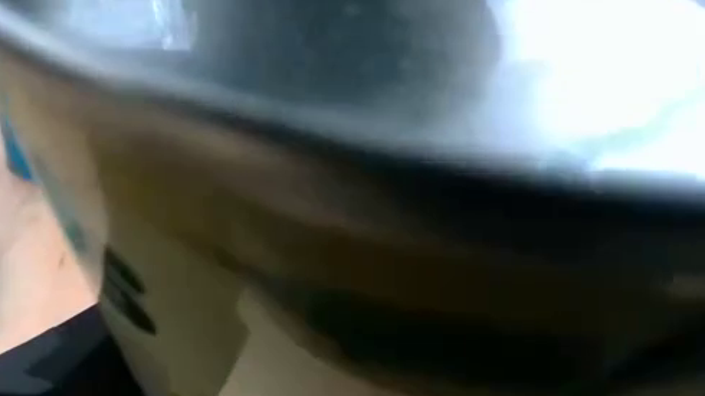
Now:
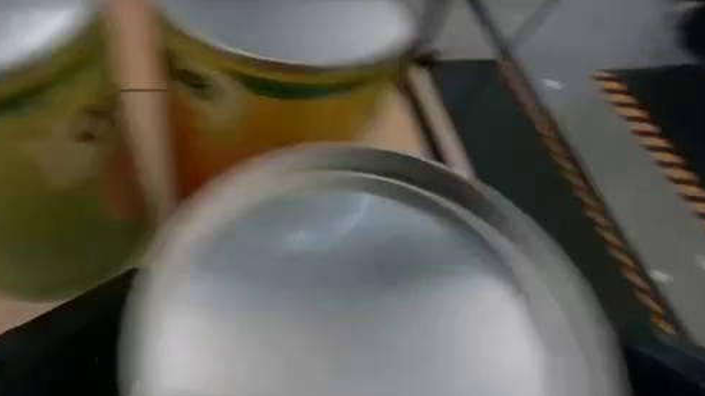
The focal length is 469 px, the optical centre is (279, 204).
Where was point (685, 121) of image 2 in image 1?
out of view
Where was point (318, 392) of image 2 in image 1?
out of view
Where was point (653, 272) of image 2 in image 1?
out of view
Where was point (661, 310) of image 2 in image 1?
out of view
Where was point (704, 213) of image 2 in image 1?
out of view
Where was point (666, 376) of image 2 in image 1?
on the gripper
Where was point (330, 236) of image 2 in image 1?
out of view
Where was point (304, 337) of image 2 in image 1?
out of view
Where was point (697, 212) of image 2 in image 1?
out of view
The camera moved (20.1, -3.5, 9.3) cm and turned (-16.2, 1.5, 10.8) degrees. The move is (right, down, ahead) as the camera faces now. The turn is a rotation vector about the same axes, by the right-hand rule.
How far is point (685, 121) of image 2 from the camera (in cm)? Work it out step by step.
Same point in image 1: out of view, so can't triangulate
Depth by eye: about 154.4 cm
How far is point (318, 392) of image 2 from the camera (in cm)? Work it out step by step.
Same point in image 1: out of view, so can't triangulate
Depth by eye: about 6.0 cm
